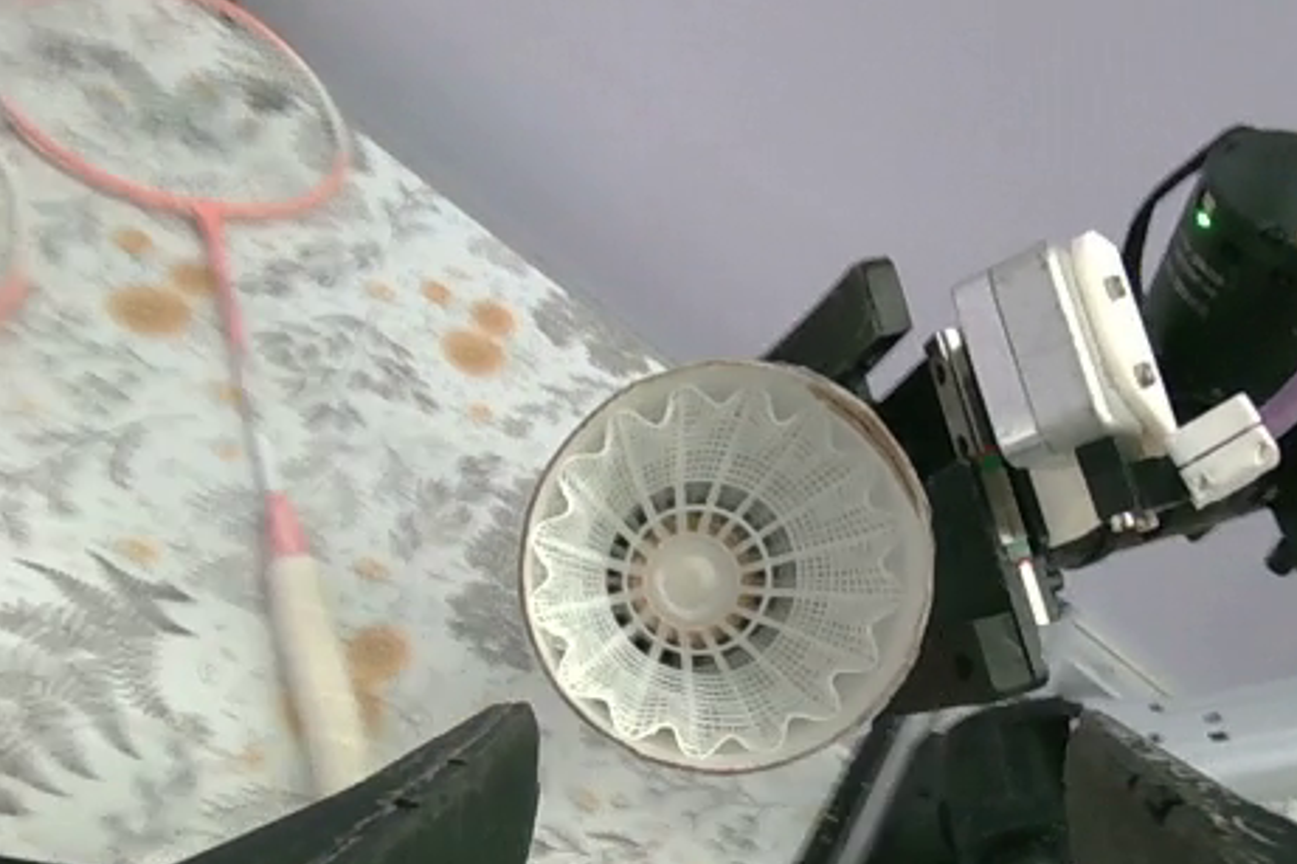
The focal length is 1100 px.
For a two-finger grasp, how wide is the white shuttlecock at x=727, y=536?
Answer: About 0.065 m across.
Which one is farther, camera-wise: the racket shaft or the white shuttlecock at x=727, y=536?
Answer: The racket shaft is further away.
